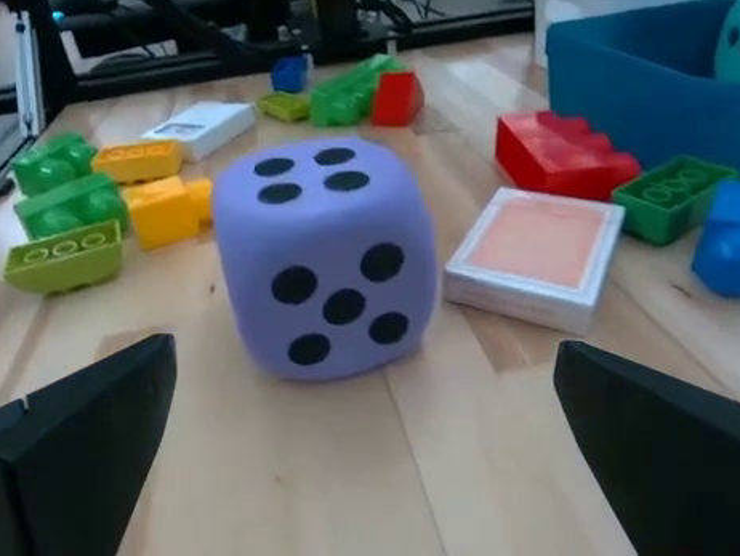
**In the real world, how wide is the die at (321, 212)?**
It measures about 0.080 meters.

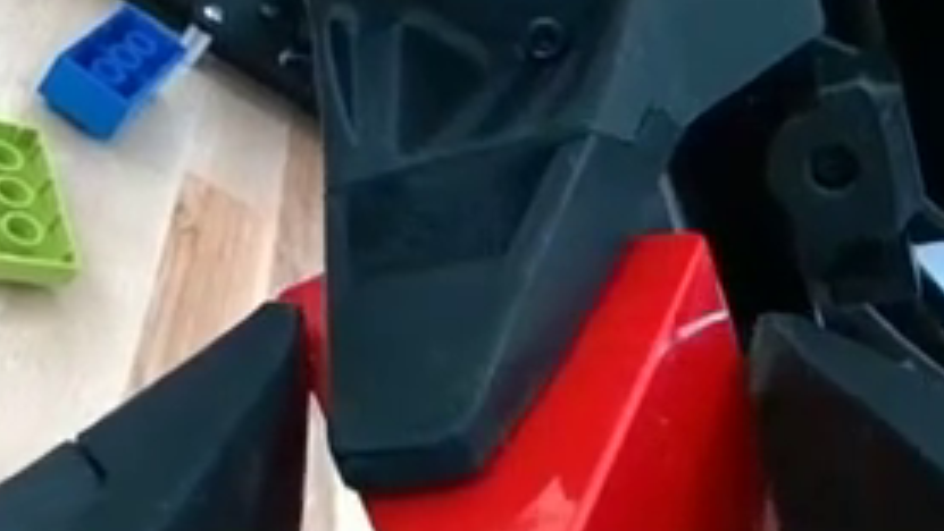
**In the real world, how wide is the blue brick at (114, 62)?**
It measures about 0.033 meters.

